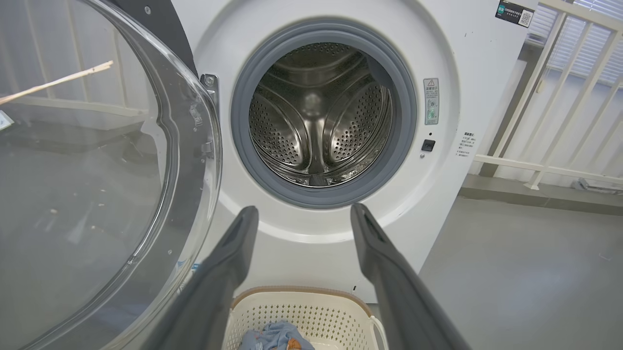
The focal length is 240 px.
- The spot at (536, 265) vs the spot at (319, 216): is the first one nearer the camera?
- no
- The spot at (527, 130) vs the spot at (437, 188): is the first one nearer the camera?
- no
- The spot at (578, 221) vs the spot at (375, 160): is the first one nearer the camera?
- no
